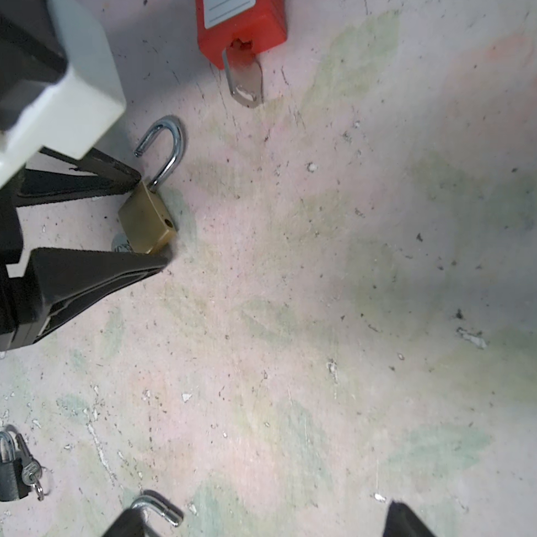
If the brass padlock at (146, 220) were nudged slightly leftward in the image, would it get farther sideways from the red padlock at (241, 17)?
Yes
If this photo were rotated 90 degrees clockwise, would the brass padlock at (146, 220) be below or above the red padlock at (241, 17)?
Above
